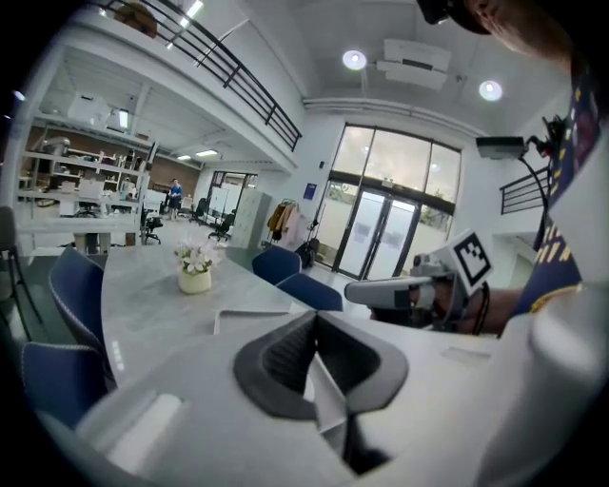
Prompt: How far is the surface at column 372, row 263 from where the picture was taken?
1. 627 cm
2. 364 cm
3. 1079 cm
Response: 2

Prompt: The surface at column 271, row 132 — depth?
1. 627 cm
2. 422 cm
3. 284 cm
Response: 3

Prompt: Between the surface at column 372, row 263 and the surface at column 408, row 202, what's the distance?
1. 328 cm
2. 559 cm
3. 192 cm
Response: 3

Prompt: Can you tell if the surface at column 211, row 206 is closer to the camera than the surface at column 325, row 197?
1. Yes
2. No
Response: 2

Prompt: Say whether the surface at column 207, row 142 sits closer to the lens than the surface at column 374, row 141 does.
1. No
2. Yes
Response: 2

